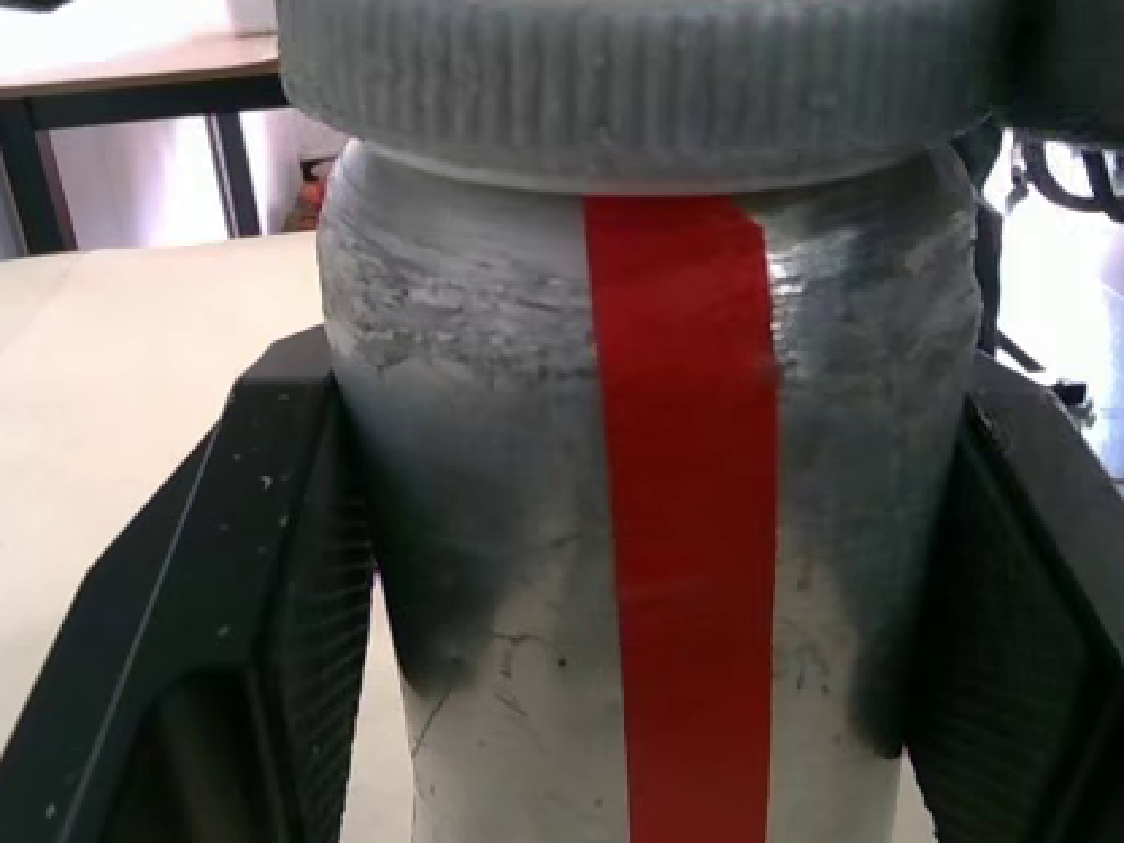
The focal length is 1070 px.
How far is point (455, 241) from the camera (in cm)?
6.3
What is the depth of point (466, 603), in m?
0.073
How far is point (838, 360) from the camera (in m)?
0.062
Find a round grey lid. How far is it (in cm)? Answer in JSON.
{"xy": [641, 87], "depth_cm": 5.6}
